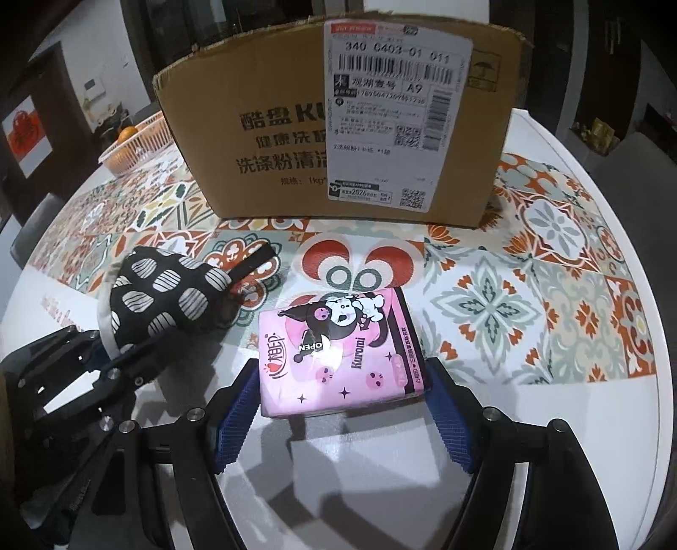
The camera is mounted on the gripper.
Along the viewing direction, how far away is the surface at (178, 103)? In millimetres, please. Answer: 114 millimeters
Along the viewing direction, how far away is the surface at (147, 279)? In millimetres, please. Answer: 121 millimeters
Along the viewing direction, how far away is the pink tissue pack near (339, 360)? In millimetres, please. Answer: 101 millimeters
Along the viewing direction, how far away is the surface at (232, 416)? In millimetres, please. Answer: 74 millimeters
